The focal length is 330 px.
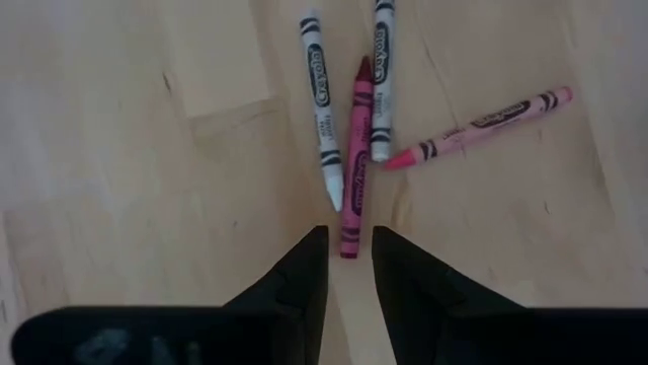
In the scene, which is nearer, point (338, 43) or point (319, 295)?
point (319, 295)

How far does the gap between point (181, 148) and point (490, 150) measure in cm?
14.4

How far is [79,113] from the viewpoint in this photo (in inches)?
5.96

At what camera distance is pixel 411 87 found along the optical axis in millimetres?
153

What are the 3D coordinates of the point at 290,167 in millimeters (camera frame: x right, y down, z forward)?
(-17, -8, 152)

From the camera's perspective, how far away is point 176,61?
0.152 metres

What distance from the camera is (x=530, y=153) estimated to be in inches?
6.01

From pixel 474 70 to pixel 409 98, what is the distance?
0.034 m

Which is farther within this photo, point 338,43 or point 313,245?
point 338,43

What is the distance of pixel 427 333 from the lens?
2.59 inches

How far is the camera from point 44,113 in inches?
5.95

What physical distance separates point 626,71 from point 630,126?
2.6 cm

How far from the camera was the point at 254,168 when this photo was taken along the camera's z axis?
0.497ft

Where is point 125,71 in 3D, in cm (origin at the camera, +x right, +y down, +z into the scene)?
(-9.4, -5.3, 15.2)

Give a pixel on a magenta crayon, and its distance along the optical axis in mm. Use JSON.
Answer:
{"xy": [353, 162], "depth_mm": 148}

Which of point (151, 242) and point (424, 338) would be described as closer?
point (424, 338)

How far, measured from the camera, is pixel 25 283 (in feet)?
0.490
